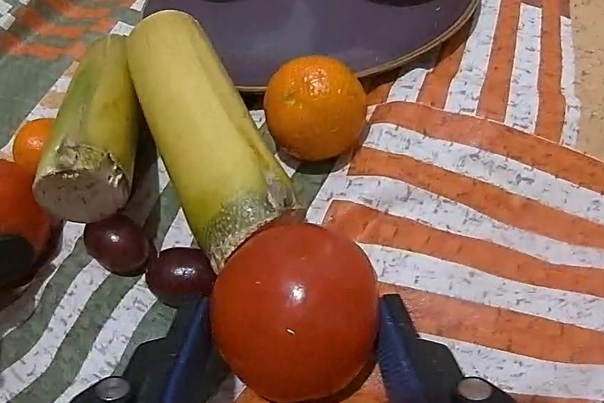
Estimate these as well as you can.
the depth move for the dark purple plate at (x=307, y=4) to reach the red tomato at (x=295, y=311), relative to the camera, is closer
Vertical direction in the photo, the dark purple plate at (x=307, y=4) to the red tomato at (x=295, y=311): down.
